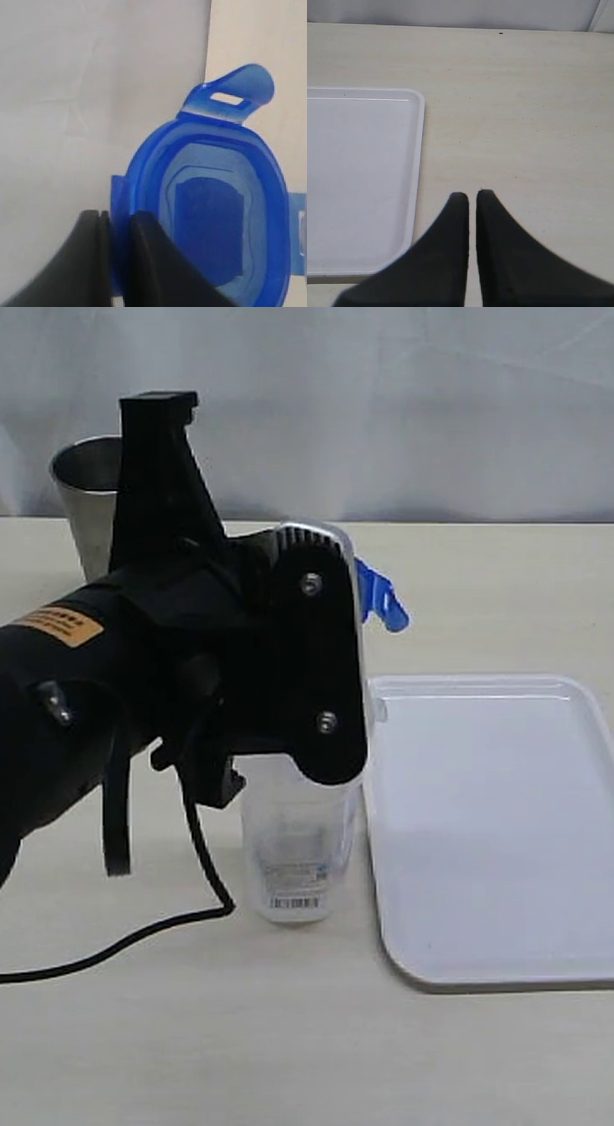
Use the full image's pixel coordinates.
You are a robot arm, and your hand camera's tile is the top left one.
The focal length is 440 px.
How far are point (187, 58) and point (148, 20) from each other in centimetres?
7.7

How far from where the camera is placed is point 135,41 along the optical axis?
609 mm

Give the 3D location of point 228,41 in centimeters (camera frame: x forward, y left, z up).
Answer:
(59.0, -9.8, 14.7)

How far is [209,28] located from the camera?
0.651 meters

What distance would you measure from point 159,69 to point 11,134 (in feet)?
0.732

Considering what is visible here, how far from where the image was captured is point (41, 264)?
538 mm

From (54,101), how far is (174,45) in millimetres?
195

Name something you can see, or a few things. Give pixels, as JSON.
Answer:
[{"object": "blue lid", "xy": [215, 222]}]

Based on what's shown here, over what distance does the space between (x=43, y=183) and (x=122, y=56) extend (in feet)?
0.666

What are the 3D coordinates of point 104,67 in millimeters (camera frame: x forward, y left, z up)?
(589, 66, 117)

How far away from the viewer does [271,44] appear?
0.502 meters

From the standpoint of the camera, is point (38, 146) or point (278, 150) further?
point (38, 146)

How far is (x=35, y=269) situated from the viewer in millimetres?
534

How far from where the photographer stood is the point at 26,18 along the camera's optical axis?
1.812 ft

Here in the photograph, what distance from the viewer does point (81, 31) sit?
1.902ft

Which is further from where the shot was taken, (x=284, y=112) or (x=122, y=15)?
(x=122, y=15)

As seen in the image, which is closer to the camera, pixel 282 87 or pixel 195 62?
pixel 282 87

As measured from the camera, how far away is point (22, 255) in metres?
0.530
